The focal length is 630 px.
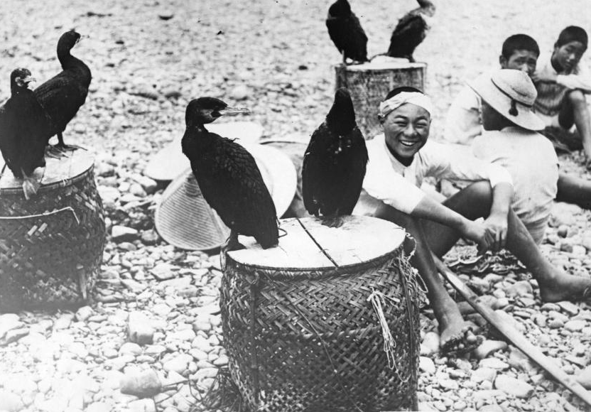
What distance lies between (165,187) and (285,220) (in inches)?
80.7

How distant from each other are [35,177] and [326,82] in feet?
14.5

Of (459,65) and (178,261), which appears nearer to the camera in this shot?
(178,261)

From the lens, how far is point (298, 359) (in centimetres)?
227

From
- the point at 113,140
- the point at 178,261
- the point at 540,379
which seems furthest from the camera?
the point at 113,140

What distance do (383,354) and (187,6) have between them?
7029mm

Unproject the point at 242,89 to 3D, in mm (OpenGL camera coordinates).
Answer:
(-556, 1228, -6547)

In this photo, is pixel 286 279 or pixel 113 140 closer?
pixel 286 279

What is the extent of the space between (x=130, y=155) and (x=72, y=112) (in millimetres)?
1685

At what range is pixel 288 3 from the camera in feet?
28.9

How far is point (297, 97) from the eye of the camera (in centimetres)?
656

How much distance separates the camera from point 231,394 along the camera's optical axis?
2675mm

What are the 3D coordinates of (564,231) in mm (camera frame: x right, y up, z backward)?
(1799, -173, -4244)

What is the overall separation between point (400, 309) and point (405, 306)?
0.15 feet

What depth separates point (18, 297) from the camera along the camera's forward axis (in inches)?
127

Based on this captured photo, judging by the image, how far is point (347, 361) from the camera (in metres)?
2.27

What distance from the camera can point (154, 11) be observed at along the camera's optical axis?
8049 millimetres

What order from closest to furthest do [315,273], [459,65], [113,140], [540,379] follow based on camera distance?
[315,273] → [540,379] → [113,140] → [459,65]

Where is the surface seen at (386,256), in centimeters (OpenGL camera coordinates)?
(34, -19, -235)

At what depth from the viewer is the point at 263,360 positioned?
2.32 meters

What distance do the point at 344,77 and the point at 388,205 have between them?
2.18 meters

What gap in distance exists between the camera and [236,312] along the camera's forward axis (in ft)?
7.77
